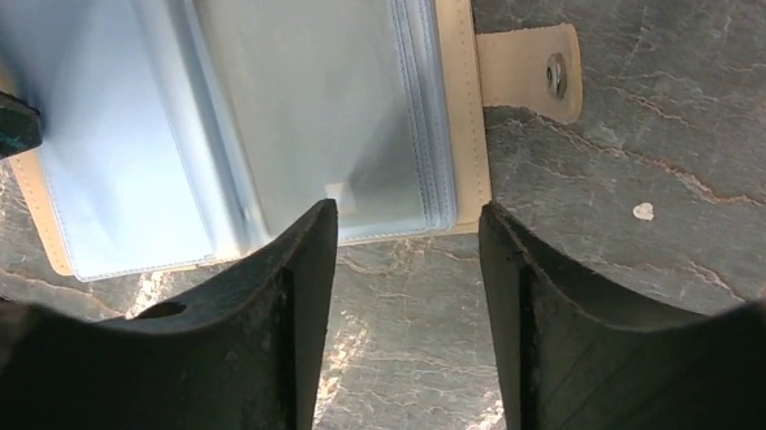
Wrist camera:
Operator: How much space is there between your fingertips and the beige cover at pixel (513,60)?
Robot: Distance is 5.4 cm.
